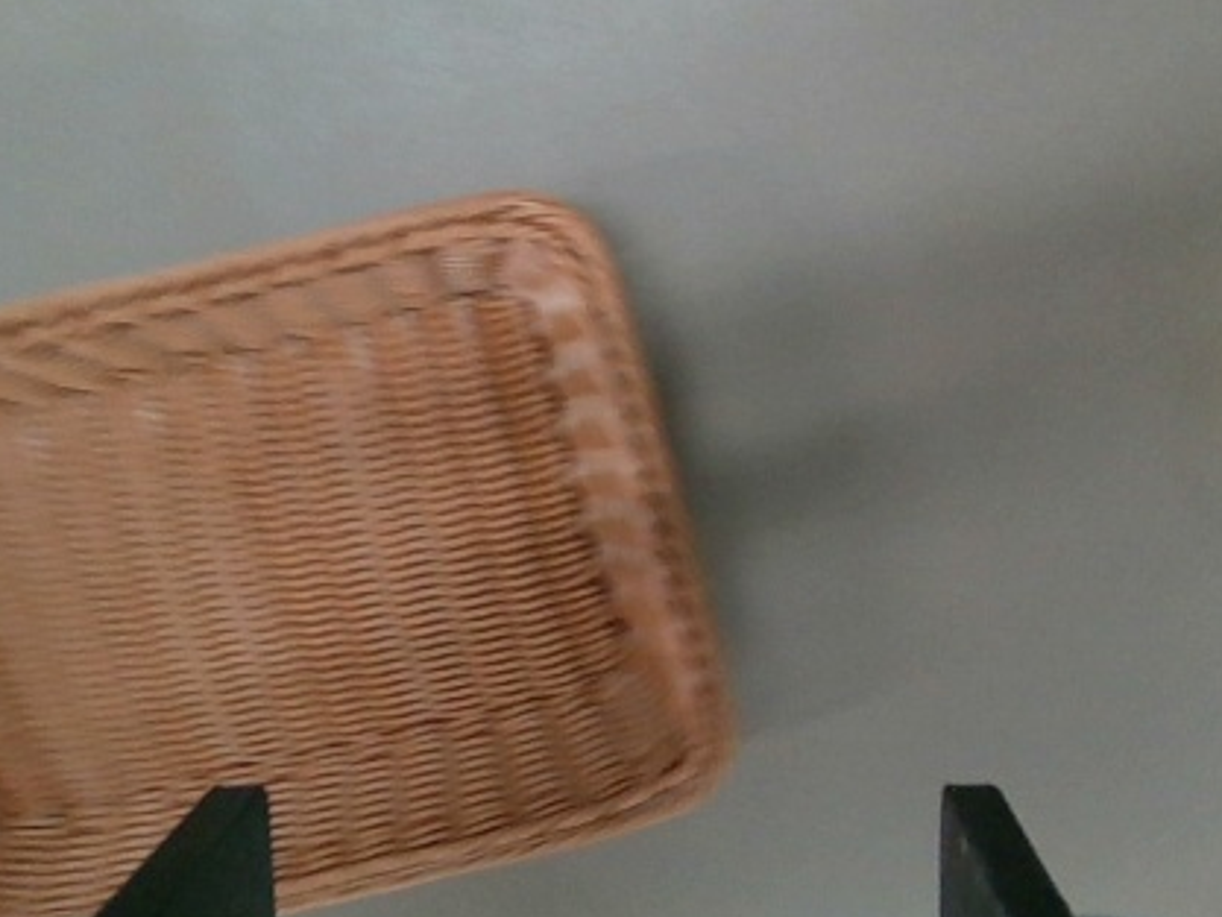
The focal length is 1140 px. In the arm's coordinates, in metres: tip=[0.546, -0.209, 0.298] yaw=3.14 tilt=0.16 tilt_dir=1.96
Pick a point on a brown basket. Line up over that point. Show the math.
Brown basket: pixel (309, 517)
Where the gripper would land: (606, 398)
Error right in the image: about -0.122 m
Error up in the image: about -0.059 m
Image right, in the arm's axes = (cos(yaw), sin(yaw)) = (cos(3.14), sin(3.14)) = (-1.000, 0.002)
Image up, in the arm's axes = (-sin(yaw), cos(yaw)) = (-0.002, -1.000)
Move = error right * image right + error up * image up = -0.122 * (-1.000, 0.002) + (-0.059) * (-0.002, -1.000) = (0.122, 0.059) m
New position = tip + move = (0.546, -0.209) + (0.122, 0.059) = (0.668, -0.150) m
Distance to move = sqrt(0.122^2 + 0.059^2) = 0.136 m
Lined up before moving (within 0.02 m)? 0.136 >= 0.02, so no
